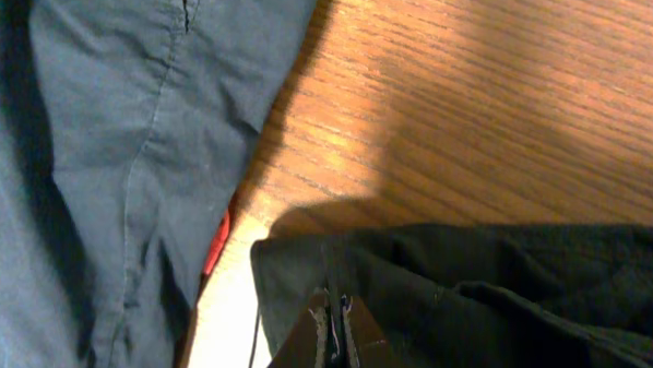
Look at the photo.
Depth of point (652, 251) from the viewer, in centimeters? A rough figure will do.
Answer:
I'd estimate 17 cm.
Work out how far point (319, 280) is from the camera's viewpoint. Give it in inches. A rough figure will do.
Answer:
It's 7 in away.
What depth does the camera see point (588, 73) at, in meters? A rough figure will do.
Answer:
Roughly 0.17 m.
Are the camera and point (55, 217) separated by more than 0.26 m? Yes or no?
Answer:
no
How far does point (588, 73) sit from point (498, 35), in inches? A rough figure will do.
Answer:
I'd say 2 in.
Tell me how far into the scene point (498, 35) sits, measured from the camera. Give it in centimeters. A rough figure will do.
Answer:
It's roughly 18 cm from the lens.
